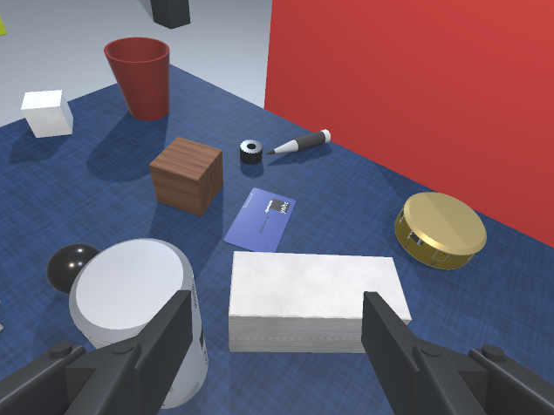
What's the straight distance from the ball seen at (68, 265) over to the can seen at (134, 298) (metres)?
0.147 metres
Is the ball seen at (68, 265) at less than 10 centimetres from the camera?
no
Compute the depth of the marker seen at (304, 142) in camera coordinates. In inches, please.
16.9 inches
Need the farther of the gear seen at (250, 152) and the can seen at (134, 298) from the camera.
the gear
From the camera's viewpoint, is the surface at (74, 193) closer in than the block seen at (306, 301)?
no
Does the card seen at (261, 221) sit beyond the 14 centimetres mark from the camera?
yes
